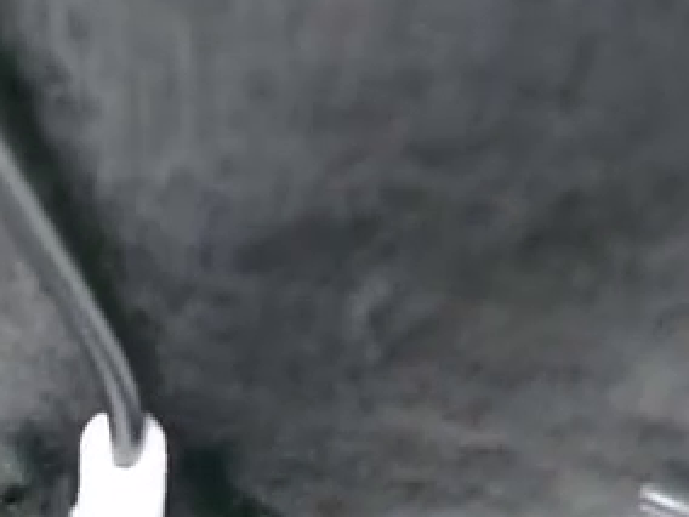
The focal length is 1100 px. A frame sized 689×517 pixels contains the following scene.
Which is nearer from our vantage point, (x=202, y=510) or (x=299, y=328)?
(x=299, y=328)

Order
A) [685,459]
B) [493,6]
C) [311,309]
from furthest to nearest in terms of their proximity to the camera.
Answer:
[685,459] > [311,309] > [493,6]

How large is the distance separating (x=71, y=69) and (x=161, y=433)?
0.048 meters

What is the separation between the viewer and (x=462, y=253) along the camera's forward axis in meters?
0.082

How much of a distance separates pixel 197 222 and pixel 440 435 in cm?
3.8

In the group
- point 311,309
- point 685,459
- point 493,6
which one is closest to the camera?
point 493,6

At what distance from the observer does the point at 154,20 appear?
0.063 meters

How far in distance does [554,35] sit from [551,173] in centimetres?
1.2

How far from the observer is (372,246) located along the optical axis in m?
0.081

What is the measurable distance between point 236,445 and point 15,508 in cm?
2.6

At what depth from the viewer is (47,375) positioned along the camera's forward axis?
0.097 meters

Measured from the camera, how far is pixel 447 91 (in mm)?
69

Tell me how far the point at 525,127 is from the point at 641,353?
30 millimetres

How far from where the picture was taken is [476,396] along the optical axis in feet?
0.324

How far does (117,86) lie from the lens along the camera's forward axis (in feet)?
0.220

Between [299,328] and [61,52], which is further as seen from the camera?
[299,328]

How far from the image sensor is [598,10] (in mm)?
64

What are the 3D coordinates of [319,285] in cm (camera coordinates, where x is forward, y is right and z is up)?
(8.4, -0.2, -0.2)

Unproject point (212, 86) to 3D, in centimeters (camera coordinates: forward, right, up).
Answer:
(6.7, -0.8, 1.0)

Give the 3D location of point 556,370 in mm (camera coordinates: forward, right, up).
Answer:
(95, 18, -9)

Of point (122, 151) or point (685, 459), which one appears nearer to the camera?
point (122, 151)

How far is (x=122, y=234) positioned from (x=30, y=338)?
0.063 ft

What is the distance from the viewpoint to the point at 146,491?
0.352ft
